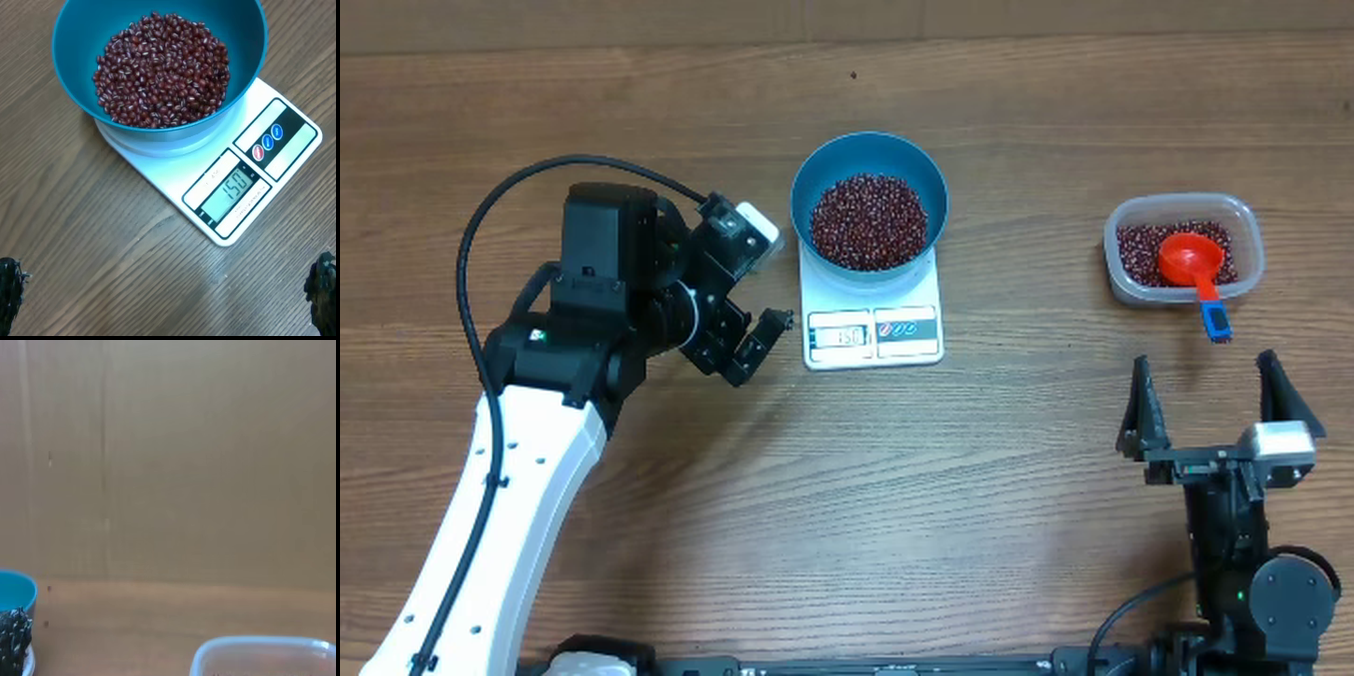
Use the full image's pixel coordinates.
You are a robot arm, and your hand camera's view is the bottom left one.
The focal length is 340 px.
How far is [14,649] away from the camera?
0.09m

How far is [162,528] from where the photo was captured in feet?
2.07

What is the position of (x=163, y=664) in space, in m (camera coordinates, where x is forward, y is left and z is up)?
(0.430, 0.005, -0.196)

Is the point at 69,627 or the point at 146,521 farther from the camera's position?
the point at 146,521

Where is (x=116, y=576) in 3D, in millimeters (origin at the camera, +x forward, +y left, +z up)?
(664, 95, -129)

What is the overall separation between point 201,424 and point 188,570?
0.27 m

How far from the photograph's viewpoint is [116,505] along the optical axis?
630 mm

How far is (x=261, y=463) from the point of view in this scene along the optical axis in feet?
1.91

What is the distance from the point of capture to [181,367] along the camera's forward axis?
1.834 feet

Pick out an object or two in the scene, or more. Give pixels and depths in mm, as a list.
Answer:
- tub (269,659): 355 mm

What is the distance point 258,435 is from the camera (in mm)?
571

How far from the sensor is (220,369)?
21.75 inches

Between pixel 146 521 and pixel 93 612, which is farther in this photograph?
pixel 146 521

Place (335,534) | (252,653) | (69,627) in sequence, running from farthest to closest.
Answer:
(335,534) → (69,627) → (252,653)

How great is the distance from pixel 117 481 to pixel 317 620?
0.40 meters

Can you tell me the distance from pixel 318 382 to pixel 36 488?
1.711 feet

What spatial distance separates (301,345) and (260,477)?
8.72 inches

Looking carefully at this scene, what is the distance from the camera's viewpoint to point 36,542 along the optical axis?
2.181ft
